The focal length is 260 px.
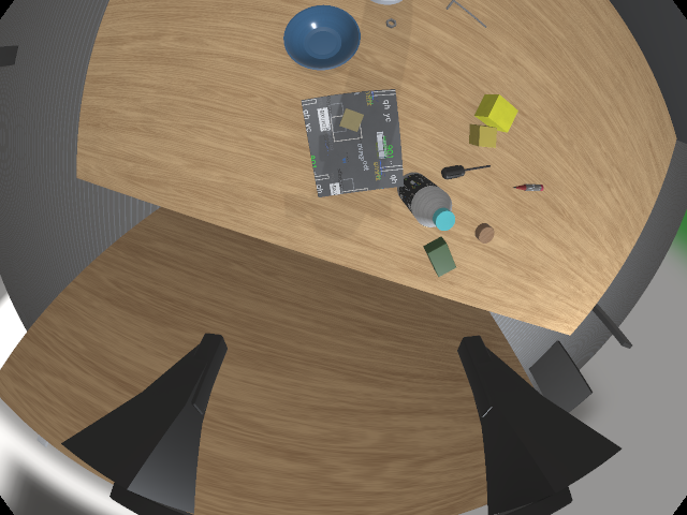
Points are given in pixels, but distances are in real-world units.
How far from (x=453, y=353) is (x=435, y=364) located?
0.464 ft

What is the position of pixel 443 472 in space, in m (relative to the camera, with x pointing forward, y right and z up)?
(0.478, 0.261, -0.560)

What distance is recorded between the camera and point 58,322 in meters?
0.359

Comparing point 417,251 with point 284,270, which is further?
point 284,270

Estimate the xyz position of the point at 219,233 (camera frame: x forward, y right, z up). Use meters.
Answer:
(0.994, -0.515, 0.100)

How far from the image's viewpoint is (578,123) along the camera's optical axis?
383mm

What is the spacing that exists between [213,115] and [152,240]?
0.640 meters

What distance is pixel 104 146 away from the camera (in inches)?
14.58

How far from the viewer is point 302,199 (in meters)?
0.478

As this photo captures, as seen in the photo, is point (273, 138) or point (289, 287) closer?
point (273, 138)

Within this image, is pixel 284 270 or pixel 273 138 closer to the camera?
pixel 273 138

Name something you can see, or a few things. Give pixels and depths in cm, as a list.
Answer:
- bowl [322,38]: 32.3 cm
- cube [496,112]: 34.9 cm
- screwdriver [457,171]: 43.6 cm
- bottle [426,202]: 35.9 cm
- block [351,119]: 34.7 cm
- box [351,149]: 38.5 cm

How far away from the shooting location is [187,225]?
94.0cm

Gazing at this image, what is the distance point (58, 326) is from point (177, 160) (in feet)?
1.773

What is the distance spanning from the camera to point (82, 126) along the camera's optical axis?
1.083ft

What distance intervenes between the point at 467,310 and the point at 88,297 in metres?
1.613

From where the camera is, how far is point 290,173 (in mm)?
451

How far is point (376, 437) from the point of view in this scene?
1.749 feet
